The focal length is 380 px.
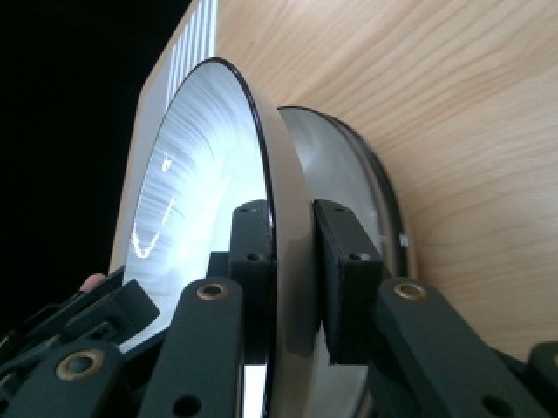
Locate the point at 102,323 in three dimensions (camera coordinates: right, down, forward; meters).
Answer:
(-0.085, 0.055, 0.177)

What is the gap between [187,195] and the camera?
0.22m

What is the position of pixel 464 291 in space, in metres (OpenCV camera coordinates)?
(0.064, 0.029, 0.135)

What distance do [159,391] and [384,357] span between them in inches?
1.61

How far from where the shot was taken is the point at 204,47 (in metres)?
0.45

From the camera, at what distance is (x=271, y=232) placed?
0.08 meters

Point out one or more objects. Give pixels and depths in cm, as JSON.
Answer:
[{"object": "top plate", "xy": [194, 164], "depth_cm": 21.2}]

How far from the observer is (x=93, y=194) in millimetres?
1141

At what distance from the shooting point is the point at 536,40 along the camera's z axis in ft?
0.45

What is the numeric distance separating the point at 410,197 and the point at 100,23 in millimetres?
1265

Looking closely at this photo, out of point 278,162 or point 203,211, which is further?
point 203,211

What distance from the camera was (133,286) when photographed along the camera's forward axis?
18.3 centimetres

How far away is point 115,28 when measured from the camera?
1.15 metres

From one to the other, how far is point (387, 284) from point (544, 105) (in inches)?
3.92

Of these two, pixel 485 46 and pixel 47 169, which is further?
pixel 47 169

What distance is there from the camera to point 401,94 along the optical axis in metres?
0.18

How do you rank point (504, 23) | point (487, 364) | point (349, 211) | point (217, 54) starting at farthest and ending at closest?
point (217, 54) > point (504, 23) > point (349, 211) > point (487, 364)

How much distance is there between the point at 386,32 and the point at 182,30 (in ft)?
1.51
